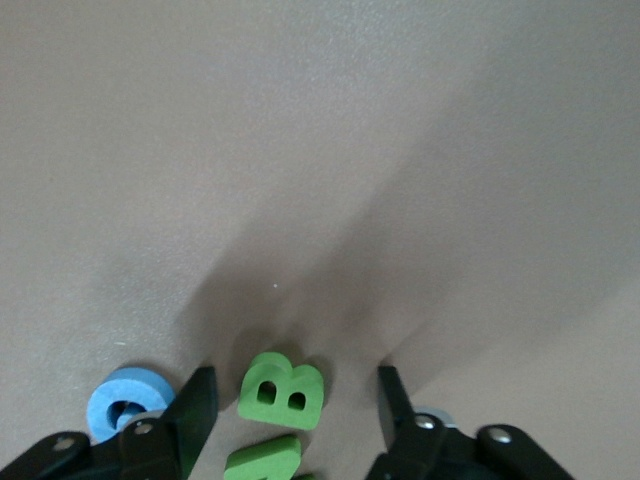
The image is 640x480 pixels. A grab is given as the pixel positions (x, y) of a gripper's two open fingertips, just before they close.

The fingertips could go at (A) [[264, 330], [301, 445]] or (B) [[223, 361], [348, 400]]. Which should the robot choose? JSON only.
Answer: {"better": "B", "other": "blocked"}

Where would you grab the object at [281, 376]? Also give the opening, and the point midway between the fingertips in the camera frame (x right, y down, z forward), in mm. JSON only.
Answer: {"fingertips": [[197, 384], [365, 396]], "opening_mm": 67, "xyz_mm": [-16, 59, 152]}

